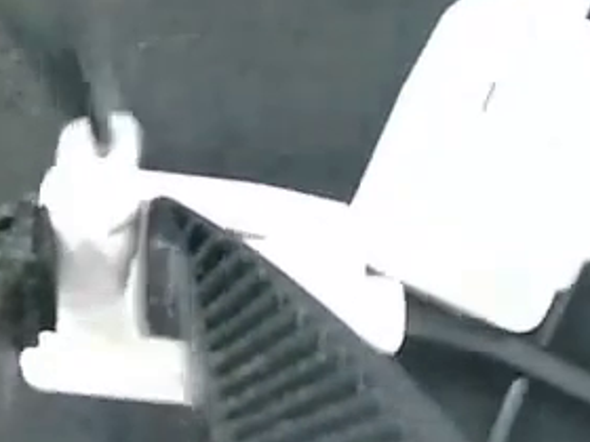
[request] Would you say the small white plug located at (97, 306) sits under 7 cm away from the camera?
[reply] Nope.
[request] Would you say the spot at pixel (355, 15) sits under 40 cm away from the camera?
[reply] Yep.
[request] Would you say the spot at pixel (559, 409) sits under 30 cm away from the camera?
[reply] Yep.
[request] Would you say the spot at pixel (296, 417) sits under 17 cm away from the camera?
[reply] Yep.
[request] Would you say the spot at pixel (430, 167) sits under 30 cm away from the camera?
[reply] Yep.
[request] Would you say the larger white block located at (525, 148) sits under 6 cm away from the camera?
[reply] Nope.
